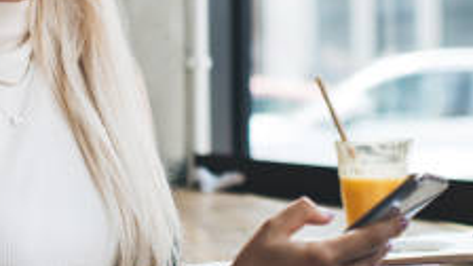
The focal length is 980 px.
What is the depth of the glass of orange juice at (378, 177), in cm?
139.8
